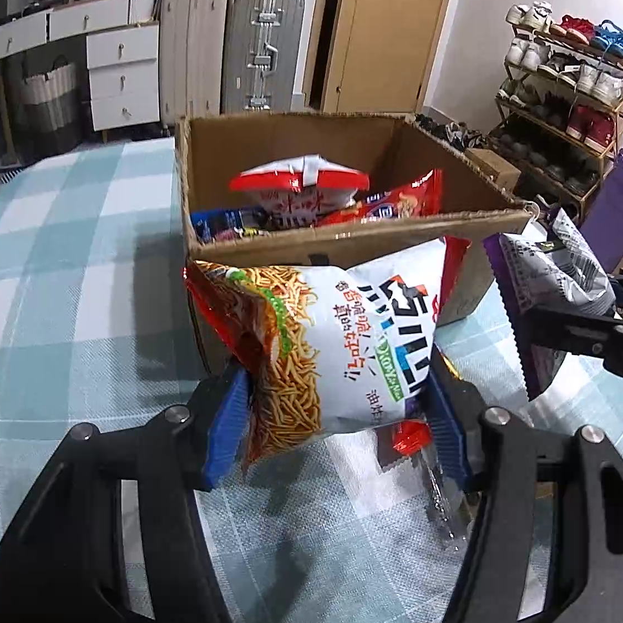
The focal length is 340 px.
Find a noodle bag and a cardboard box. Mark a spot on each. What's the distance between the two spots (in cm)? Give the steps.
Noodle bag: pixel (334, 347), depth: about 9.7 cm
Cardboard box: pixel (494, 166), depth: about 150.7 cm
Offset in the image plane: about 90.1 cm
Depth offset = 150.7 - 9.7 = 141.0 cm
Distance = sqrt(offset in the image plane^2 + depth offset^2) = sqrt(90.1^2 + 141.0^2) = 167.3 cm
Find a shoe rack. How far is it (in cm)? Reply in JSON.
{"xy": [598, 61], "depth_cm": 109.5}
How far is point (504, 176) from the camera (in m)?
1.482
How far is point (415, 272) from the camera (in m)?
0.120
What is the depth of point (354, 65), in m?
2.013
